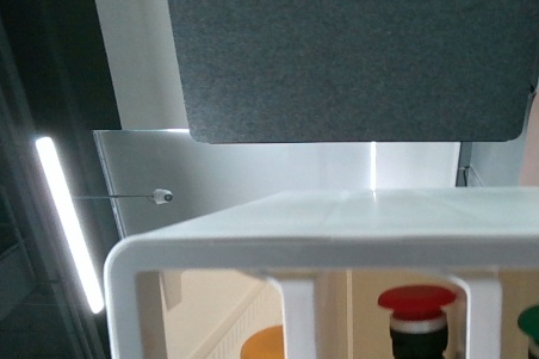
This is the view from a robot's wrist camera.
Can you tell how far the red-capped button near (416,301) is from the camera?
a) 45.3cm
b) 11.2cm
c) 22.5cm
c)
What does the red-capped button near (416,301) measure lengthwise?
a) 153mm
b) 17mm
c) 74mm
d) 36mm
d)
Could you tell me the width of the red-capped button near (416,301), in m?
0.017m
